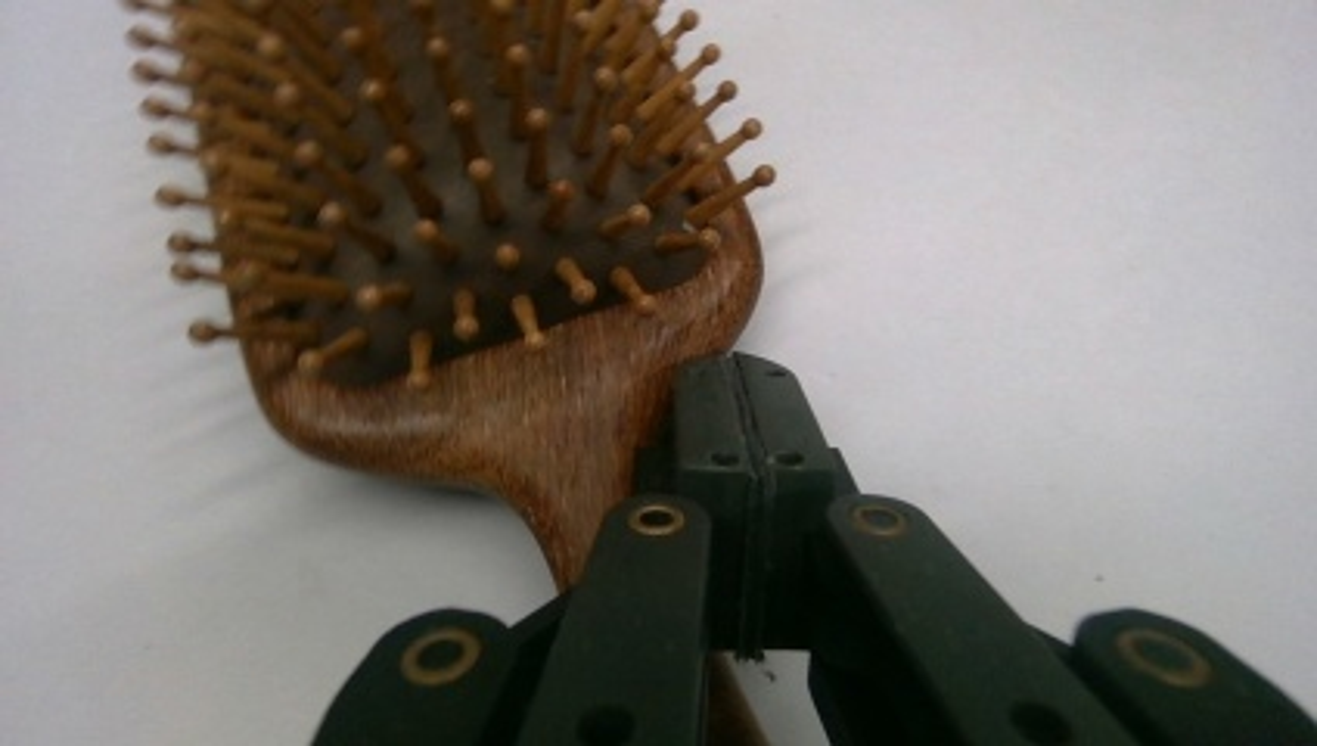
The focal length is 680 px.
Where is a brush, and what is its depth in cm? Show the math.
Position in the image: (476, 253)
Edge pixels: (228, 293), (756, 293)
Size in the image = 756 - 228 = 528 px
Real size: about 6.9 cm
Depth = focal length * real size / size in the image = 680 * 6.9 / 528 = 8.9 cm
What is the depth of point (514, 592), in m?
0.105
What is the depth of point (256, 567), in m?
0.105
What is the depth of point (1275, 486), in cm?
11.4
